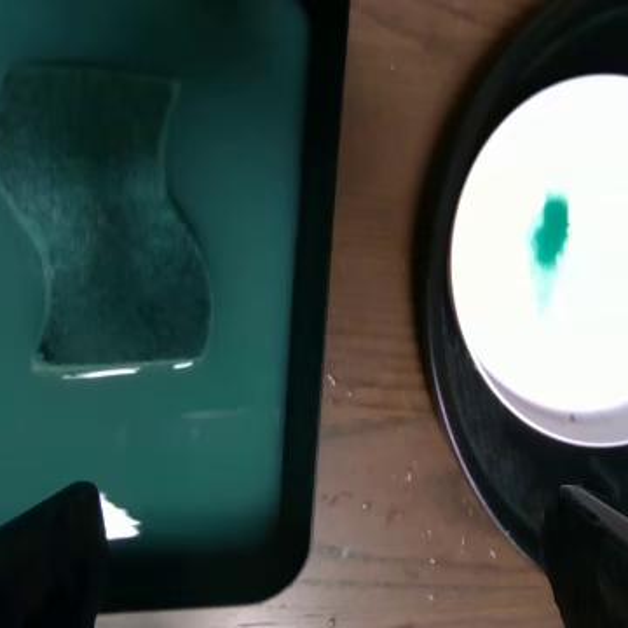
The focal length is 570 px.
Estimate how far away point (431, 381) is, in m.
0.269
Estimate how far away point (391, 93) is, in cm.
27.3
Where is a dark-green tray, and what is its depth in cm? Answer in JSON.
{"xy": [243, 262], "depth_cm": 25.4}
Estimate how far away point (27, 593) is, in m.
0.073
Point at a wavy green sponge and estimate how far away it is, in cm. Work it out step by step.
Position in the image: (112, 220)
Edge pixels: (74, 63), (125, 371)
Apparent size = sqrt((125 - 74)^2 + (371 - 63)^2) = 312 px
True size: about 12.8 cm
Depth = focal length * true size / apparent size = 570 * 12.8 / 312 = 23.4 cm
